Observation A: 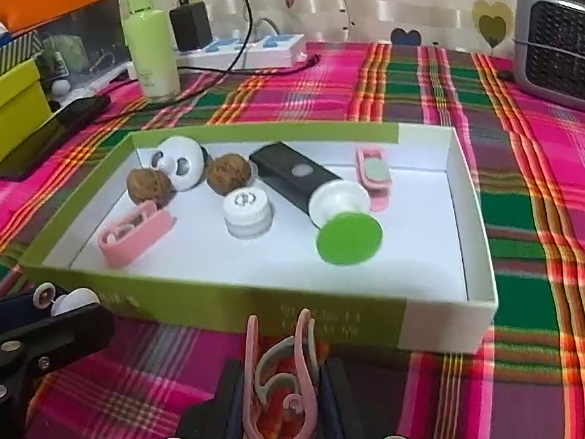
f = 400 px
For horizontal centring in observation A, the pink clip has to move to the right.
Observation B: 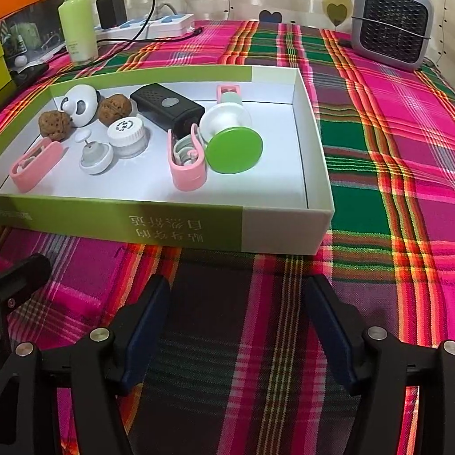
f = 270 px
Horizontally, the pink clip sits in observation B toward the left.
